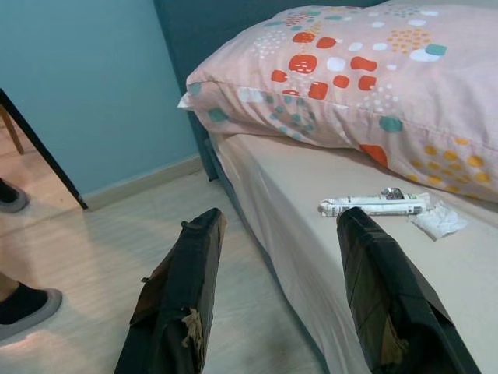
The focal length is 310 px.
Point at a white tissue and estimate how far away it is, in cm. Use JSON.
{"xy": [440, 221], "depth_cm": 38.2}
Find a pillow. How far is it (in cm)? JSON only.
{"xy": [391, 81], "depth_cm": 40.3}
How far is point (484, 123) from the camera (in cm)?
35.5
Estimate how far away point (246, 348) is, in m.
0.723
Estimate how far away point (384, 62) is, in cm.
42.2
